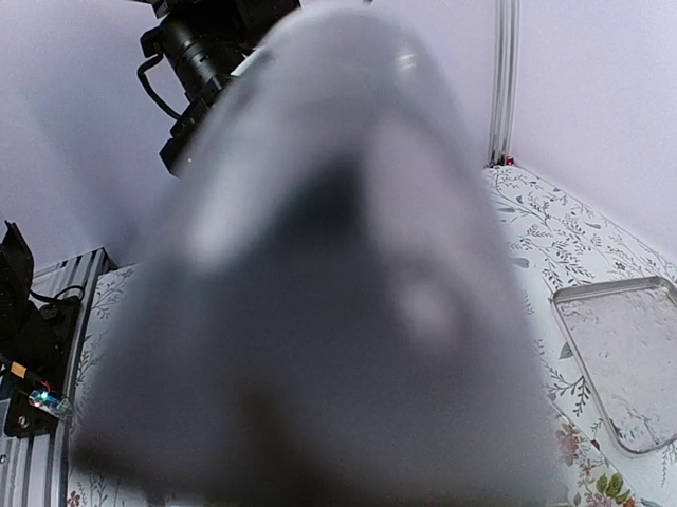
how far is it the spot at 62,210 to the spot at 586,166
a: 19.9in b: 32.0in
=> b
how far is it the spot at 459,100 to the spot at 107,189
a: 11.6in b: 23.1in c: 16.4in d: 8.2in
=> b
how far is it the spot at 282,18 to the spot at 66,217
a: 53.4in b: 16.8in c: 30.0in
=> b
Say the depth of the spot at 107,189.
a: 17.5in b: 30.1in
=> a
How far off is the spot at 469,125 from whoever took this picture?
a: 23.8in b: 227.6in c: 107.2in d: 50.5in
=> a
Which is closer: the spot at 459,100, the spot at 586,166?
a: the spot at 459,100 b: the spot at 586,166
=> b
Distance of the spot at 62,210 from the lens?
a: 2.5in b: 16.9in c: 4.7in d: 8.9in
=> b
